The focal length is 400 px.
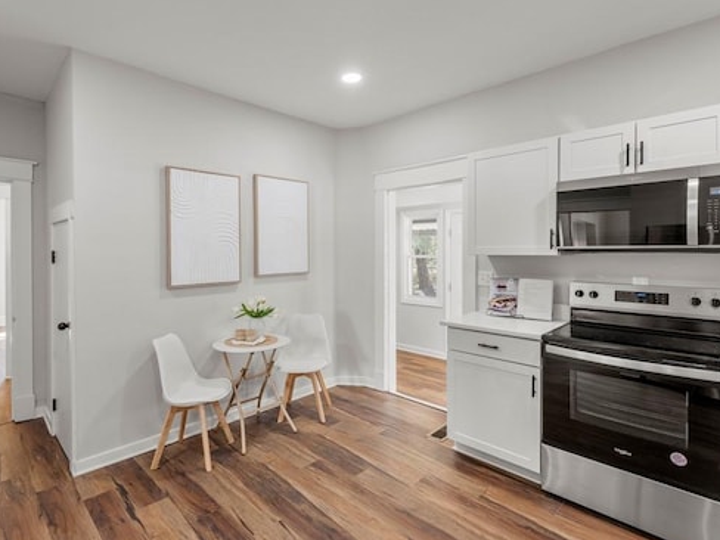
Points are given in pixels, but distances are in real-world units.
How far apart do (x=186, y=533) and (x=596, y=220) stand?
292 centimetres

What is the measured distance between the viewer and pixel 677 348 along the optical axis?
2.17m

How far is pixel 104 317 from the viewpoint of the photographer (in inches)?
106

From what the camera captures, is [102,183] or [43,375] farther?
[43,375]

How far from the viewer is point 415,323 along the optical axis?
19.3ft

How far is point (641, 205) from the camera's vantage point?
2.39 m

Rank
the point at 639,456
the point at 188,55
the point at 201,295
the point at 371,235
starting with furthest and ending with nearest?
the point at 371,235
the point at 201,295
the point at 188,55
the point at 639,456

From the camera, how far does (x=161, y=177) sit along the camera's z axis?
9.68 ft

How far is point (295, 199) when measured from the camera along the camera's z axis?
3.94 metres

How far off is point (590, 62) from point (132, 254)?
3.47 m

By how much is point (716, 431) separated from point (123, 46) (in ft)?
12.7

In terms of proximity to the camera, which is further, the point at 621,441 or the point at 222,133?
the point at 222,133

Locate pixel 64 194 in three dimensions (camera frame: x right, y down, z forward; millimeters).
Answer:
(-2123, -546, 2736)

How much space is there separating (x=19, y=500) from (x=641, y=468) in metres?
3.43

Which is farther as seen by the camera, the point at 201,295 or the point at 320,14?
the point at 201,295

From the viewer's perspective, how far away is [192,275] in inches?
123

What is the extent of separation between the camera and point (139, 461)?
278 cm

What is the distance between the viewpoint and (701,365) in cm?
199

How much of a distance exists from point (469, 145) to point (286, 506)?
2960mm

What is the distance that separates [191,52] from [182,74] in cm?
38

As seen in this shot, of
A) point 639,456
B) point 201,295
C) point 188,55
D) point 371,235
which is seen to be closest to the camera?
point 639,456

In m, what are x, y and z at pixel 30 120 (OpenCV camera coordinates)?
(-2.91, -1.32, 3.32)

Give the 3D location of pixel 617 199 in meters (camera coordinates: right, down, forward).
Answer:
(1.51, -0.42, 2.47)
